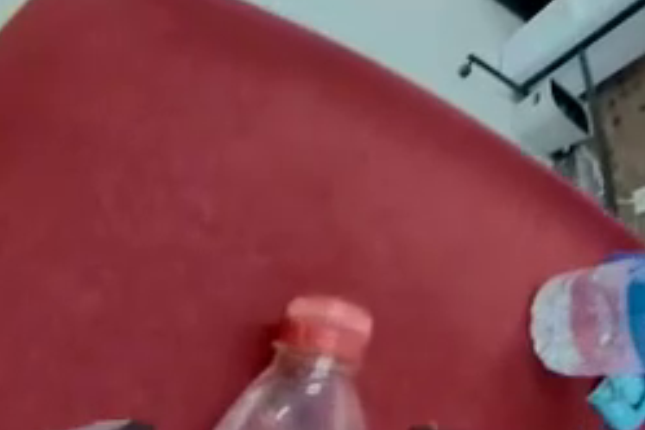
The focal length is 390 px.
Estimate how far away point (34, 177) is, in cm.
15.8
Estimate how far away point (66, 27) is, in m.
0.18
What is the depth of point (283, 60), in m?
0.21
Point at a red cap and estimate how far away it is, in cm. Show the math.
Position in the image: (319, 322)
Endpoints: (286, 317), (369, 337)
Span in the image = sqrt((369 - 286)^2 + (337 - 317)^2) = 85 px
Actual span: about 3.7 cm
Depth = focal length * actual span / span in the image = 390 * 3.7 / 85 = 17.0 cm
